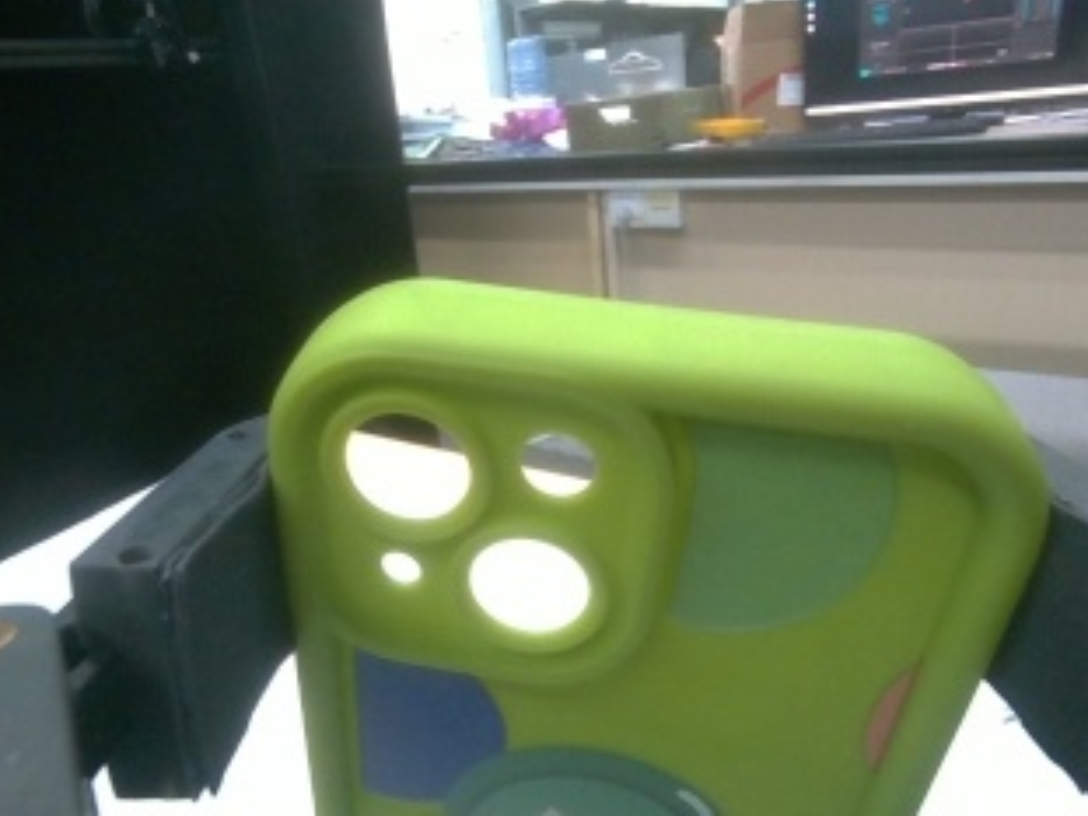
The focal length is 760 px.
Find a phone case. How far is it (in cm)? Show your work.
Pixel: (673, 632)
Edge pixels: (285, 548), (1037, 548)
Apparent size = 1037 - 285 = 752 px
Real size ≈ 7.7 cm
Depth = focal length · real size / apparent size = 760 · 7.7 / 752 = 7.8 cm
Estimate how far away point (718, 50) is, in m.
1.972
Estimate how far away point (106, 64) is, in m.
1.252
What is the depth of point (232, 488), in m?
0.077
